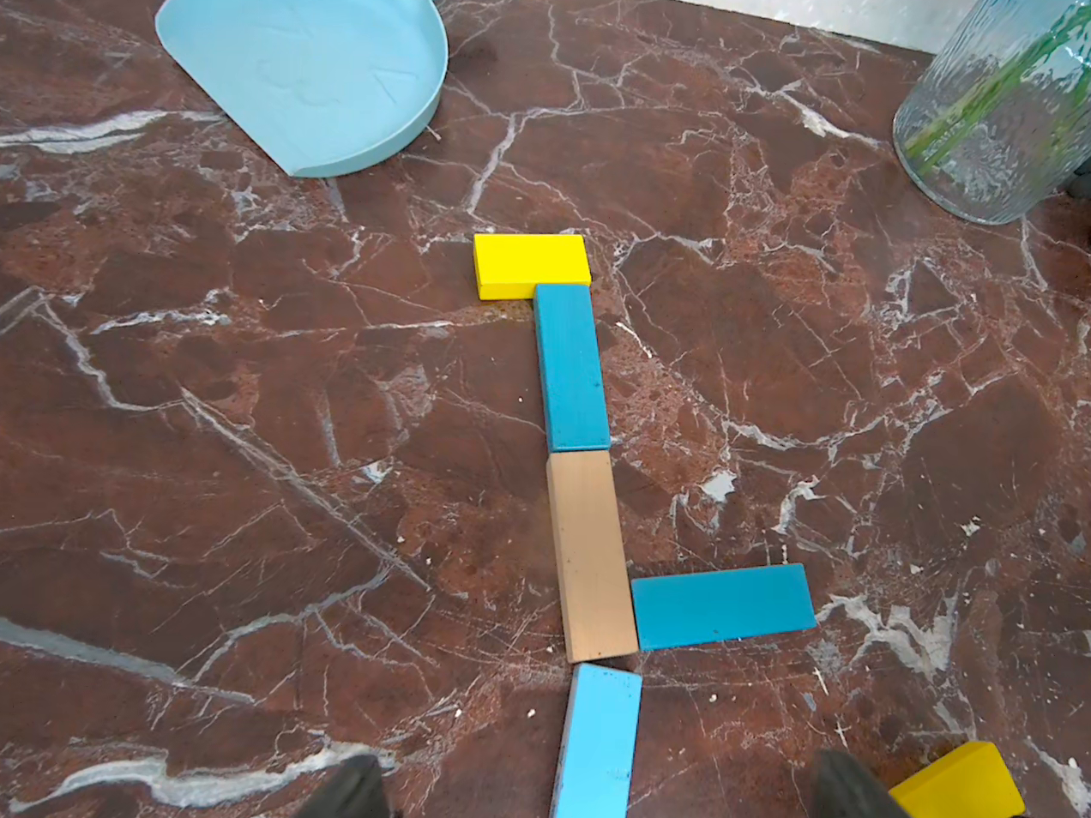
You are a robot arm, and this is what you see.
What's the minimum gripper opening that fits around the tan block located at (598, 614)? Reply in plain English. Answer: Probably around 3.1cm.
Which sits further from the lens, the light-blue block located at (604, 706) or the teal block located at (569, 353)? Reply in plain English. Answer: The teal block sits farther back.
